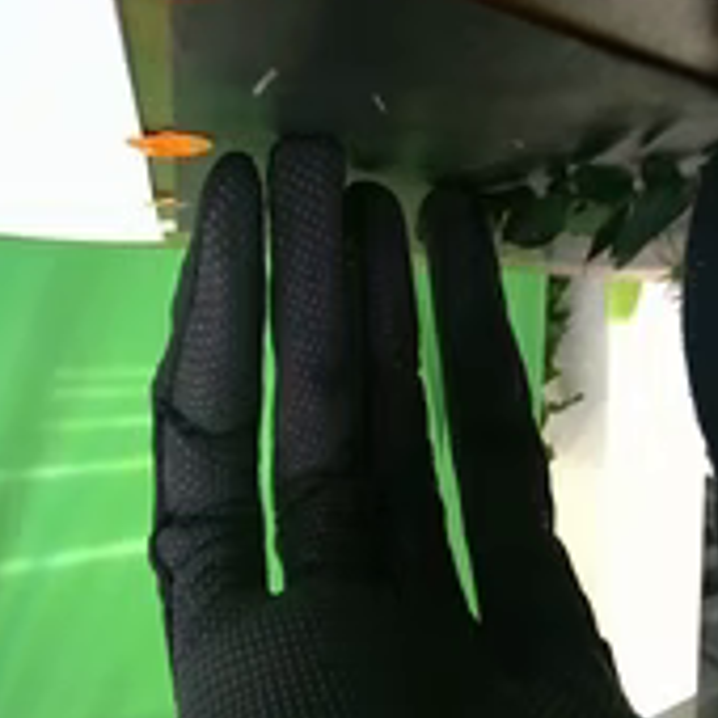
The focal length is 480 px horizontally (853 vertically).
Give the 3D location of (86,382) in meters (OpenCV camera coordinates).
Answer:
(-0.641, 0.030, 1.181)

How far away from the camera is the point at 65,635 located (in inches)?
46.74

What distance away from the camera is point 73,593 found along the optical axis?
1190 mm

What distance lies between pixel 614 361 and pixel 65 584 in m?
2.246

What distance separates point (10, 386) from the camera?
1.140 metres

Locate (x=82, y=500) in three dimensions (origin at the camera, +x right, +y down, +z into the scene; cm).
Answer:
(-65.2, 18.8, 118.9)

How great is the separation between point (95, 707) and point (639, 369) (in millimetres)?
2363

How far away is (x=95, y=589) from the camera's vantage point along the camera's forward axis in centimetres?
120.2

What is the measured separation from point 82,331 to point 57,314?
55 mm

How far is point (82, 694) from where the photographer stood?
1.202 metres

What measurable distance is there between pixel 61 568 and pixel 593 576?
2174 mm

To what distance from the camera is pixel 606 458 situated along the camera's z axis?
2.265 metres

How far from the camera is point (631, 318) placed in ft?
7.463

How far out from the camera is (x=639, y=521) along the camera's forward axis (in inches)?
91.58

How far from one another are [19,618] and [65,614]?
0.089m

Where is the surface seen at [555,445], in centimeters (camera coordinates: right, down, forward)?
(93.2, 23.1, 219.6)

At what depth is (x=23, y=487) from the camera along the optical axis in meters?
1.155
